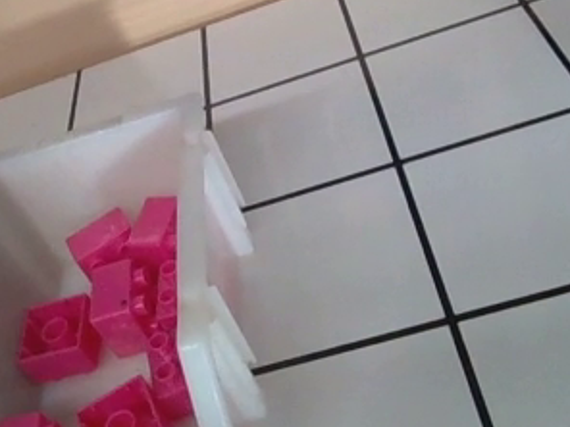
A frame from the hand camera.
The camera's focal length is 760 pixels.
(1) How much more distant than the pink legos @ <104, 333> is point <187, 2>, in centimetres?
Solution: About 19.9cm further away.
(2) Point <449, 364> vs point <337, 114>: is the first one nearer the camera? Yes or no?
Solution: Yes.
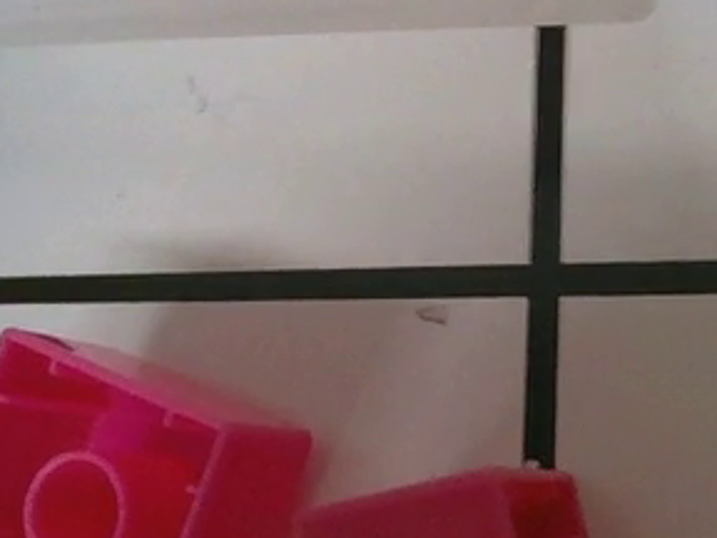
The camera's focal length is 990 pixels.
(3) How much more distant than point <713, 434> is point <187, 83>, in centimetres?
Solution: About 3.8cm further away.
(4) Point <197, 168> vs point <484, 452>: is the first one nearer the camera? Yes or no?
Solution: No.
